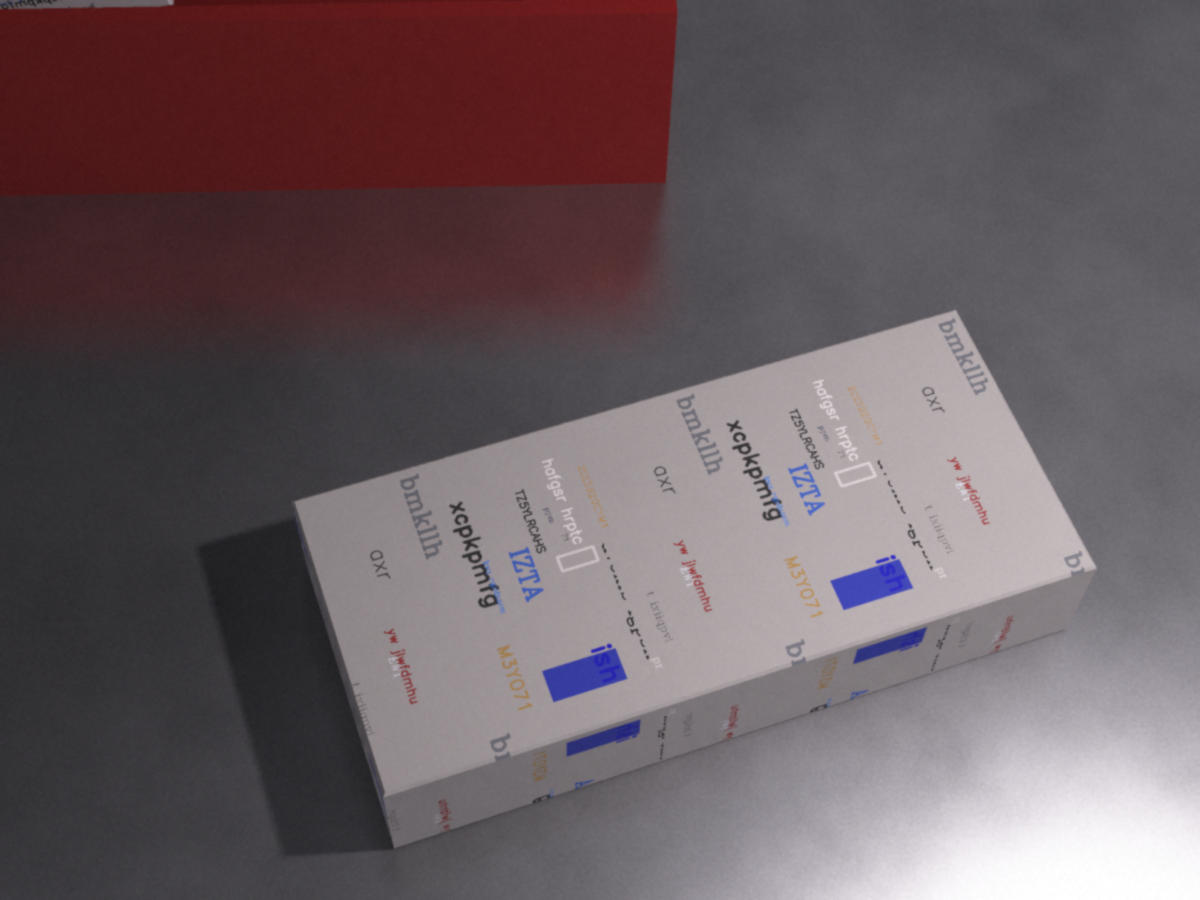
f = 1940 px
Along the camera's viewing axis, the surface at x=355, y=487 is 50.8 centimetres out.
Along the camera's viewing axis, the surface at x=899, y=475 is 51.2 centimetres out.
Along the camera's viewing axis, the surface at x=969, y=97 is 63.0 centimetres out.
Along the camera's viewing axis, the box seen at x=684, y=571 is 49.6 centimetres out.
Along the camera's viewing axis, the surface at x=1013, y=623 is 51.2 centimetres out.
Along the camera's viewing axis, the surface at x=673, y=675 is 48.1 centimetres out.
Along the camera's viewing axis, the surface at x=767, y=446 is 51.6 centimetres out.
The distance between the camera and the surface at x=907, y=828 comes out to 50.0 centimetres.
